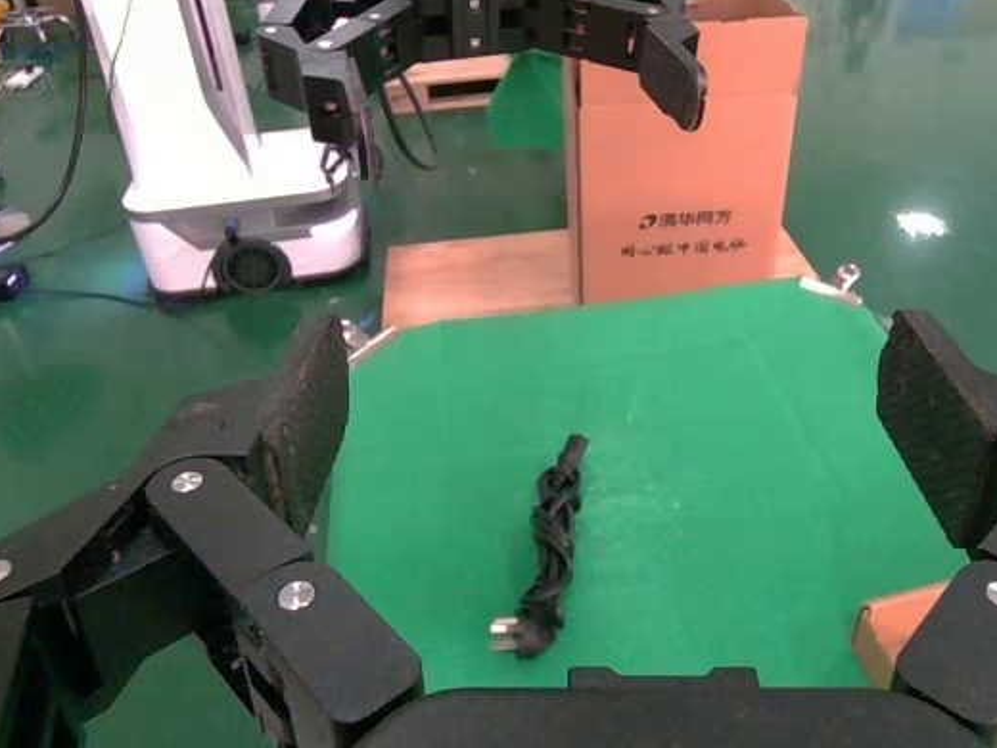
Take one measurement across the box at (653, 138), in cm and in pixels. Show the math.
Physical size ≈ 35.5 cm
Endpoints: (567, 141), (790, 135)
Size in pixels = √((790 − 567)² + (141 − 135)²) = 223 px
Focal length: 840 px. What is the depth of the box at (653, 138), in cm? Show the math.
Distance from the camera = focal length × physical size ÷ size in pixels = 840 × 35.5 ÷ 223 = 133.7 cm
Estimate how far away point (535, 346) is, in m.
0.93
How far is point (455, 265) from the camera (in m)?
1.91
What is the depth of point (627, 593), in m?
0.66
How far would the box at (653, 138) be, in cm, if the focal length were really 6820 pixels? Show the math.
Distance from the camera = focal length × physical size ÷ size in pixels = 6820 × 35.5 ÷ 223 = 1085.7 cm
